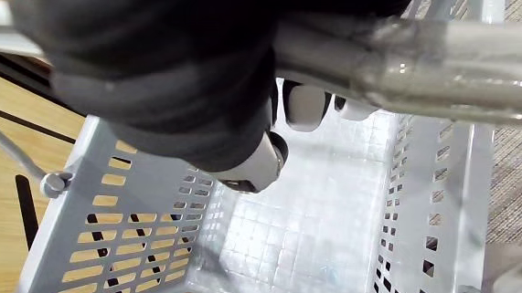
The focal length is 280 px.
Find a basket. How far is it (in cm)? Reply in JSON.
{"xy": [364, 242], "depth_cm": 31.8}
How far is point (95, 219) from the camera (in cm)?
22.4
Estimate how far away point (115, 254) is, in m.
0.248
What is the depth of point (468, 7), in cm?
16.8
